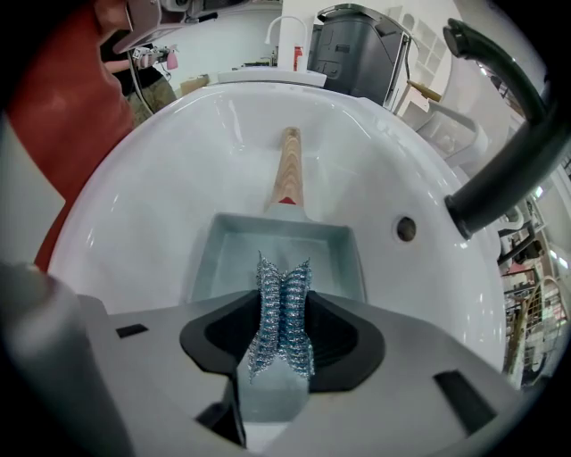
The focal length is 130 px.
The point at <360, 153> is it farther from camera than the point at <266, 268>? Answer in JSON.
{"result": true}
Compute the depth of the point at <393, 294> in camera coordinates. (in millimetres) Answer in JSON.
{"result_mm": 90}
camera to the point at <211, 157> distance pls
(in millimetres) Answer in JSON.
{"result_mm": 181}
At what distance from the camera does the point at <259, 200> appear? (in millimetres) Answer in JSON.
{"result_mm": 188}
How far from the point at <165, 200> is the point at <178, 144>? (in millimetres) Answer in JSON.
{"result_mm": 80}
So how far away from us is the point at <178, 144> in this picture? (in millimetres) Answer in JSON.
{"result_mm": 135}
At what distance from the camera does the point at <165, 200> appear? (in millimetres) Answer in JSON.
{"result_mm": 128}
